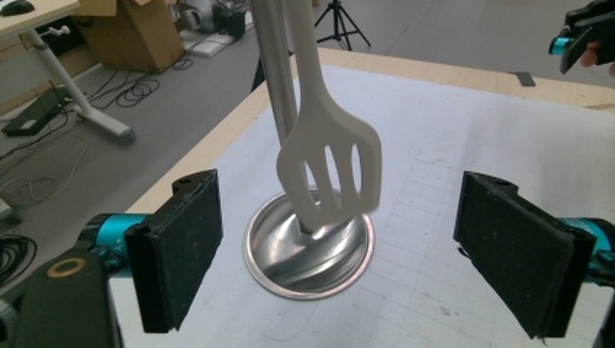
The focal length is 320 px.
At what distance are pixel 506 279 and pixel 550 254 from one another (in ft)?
0.056

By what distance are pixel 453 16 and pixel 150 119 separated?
207.3 cm

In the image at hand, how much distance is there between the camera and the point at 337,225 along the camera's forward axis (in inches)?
13.99

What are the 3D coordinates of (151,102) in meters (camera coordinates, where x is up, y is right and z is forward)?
(0.415, -0.903, 1.812)

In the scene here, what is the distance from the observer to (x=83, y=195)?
1357mm

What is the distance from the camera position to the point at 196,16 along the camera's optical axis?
7.149ft

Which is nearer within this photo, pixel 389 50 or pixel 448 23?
pixel 389 50

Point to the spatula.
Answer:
(329,164)

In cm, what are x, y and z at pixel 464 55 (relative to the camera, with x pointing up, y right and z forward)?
(67.8, 90.1, 179.5)

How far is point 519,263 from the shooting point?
74mm

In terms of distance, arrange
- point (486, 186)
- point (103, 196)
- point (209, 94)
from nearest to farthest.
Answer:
point (486, 186) → point (103, 196) → point (209, 94)

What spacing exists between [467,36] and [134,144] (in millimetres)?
2030

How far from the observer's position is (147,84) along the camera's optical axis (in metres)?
1.957

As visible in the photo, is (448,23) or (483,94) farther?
(448,23)

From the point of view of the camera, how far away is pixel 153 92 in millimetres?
1885

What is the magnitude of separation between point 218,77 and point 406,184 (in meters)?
1.768

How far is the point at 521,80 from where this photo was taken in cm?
54.7

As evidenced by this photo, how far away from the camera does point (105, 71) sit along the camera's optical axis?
84.41 inches
